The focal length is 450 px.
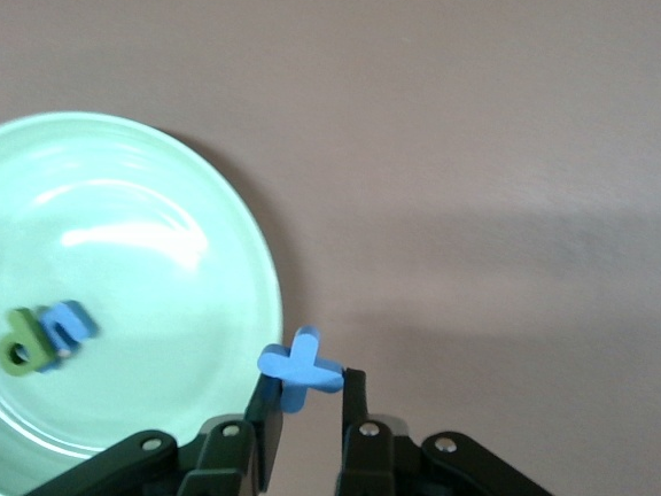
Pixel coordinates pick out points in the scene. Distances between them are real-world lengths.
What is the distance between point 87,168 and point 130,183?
2.3 centimetres

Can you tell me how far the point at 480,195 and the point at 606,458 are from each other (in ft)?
0.519

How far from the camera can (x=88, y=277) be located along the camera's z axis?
0.241 metres

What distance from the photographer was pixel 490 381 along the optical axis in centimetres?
23.7

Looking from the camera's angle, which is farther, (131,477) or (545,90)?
(545,90)

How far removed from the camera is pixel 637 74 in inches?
8.95

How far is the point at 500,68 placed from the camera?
0.230 m

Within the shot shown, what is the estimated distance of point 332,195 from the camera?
23.6 centimetres

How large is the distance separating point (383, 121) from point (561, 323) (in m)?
0.143

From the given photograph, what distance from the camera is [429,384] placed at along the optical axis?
0.239 metres

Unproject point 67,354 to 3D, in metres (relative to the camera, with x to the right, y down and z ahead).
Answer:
(-0.141, 0.057, 0.240)

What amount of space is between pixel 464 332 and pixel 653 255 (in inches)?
4.26

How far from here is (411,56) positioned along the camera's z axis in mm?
232

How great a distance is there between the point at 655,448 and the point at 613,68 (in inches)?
8.03

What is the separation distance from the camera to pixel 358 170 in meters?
0.235

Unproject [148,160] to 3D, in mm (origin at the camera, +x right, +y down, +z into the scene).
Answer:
(-93, -45, 227)

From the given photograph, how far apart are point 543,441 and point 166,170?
0.246 m

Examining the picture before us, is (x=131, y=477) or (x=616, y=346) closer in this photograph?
(x=131, y=477)

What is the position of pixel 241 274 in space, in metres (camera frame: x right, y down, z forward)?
(-0.045, 0.014, 0.229)

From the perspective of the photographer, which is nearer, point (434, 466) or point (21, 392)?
point (434, 466)

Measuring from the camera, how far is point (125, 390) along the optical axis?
24.3cm
